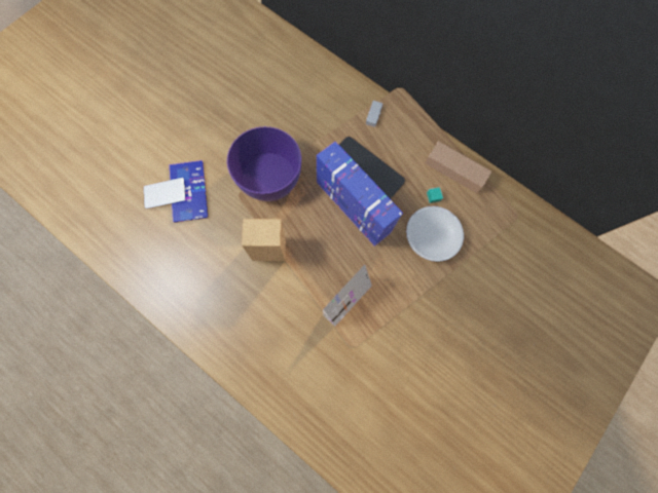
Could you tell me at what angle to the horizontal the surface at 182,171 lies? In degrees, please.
0
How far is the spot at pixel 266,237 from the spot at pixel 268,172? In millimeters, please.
191
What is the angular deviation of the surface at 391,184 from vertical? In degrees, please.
90
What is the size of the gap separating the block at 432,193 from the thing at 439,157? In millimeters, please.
37
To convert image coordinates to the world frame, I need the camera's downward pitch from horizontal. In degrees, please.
75
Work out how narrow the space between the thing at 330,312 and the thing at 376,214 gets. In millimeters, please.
60
